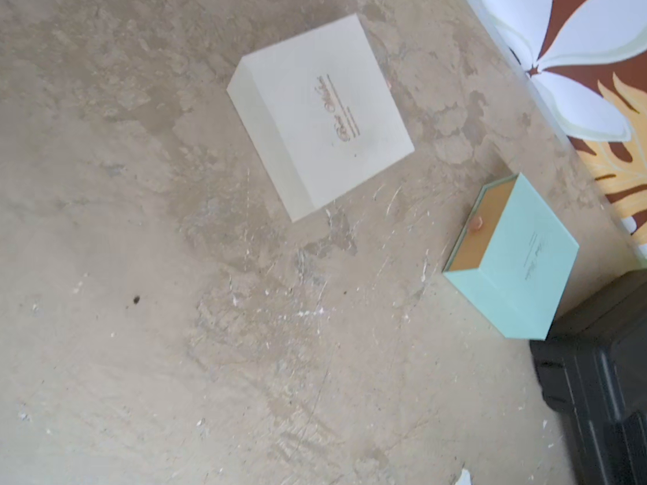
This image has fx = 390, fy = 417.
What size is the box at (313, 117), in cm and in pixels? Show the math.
Physical size ≈ 9.7 cm
Edge pixels: (254, 145), (386, 85)
Size in pixels = √((386 - 254)² + (145 - 85)²) = 145 px
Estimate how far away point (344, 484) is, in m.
0.28
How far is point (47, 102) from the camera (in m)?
0.21
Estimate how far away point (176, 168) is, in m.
0.24
